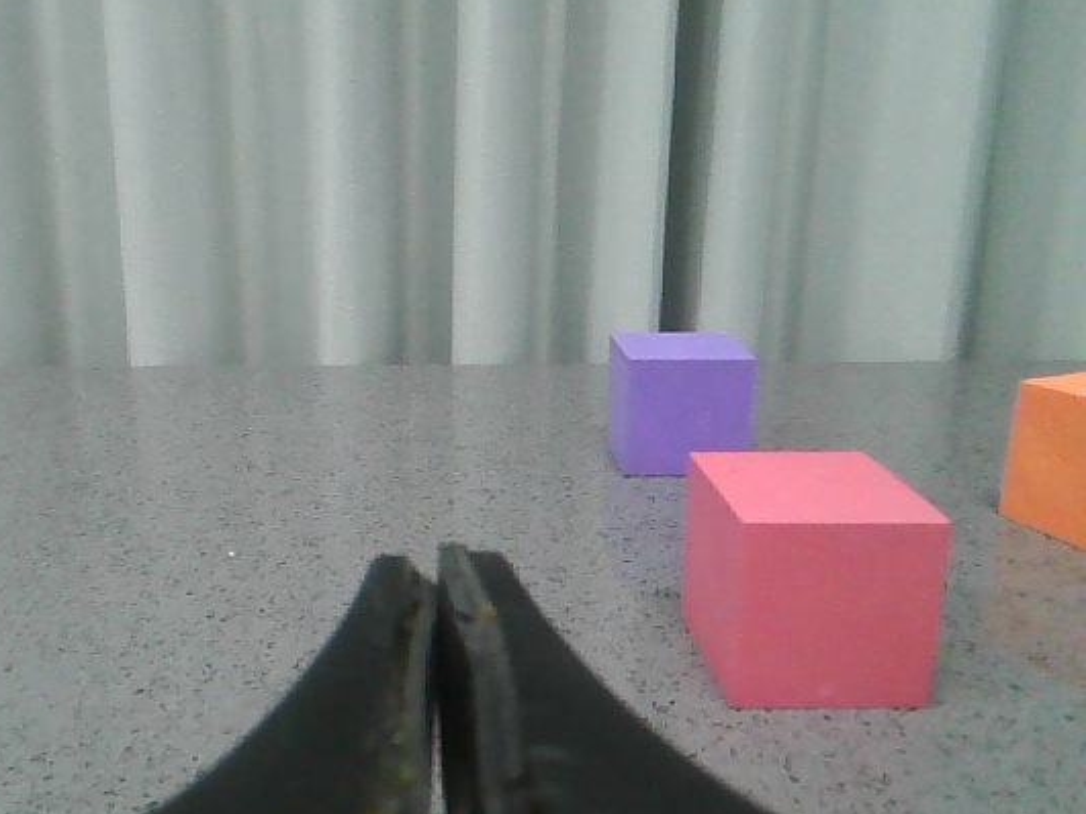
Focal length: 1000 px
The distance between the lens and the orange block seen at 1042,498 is 428 millimetres.
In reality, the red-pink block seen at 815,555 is 80 millimetres wide.
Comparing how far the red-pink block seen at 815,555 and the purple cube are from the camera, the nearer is the red-pink block.
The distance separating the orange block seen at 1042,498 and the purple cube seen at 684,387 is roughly 155 millimetres.
